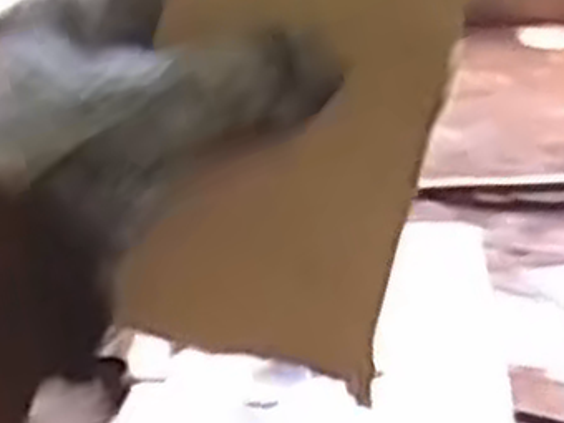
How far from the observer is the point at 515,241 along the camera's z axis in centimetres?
192.3

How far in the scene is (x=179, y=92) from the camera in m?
0.341

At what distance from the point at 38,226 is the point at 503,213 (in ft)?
5.572

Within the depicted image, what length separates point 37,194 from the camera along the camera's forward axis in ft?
1.073

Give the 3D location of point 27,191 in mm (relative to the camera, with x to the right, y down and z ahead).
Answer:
(-64, -5, 327)

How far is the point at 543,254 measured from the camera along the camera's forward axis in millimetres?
1867

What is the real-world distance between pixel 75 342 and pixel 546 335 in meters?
1.468

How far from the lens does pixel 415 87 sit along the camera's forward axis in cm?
38.9

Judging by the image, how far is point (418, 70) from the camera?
0.388 m

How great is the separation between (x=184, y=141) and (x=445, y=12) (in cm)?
9.3

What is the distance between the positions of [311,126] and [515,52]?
2.170 meters

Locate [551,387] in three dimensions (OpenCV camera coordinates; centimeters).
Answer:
(35.1, 22.7, 168.6)

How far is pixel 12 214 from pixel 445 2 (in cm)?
14.5

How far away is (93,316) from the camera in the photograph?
0.344 meters

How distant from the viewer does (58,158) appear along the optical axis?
329mm

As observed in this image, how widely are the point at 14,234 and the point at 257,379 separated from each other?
1392mm

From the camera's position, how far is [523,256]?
1891 millimetres

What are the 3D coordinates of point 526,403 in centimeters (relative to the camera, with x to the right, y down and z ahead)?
(32.0, 25.0, 169.5)
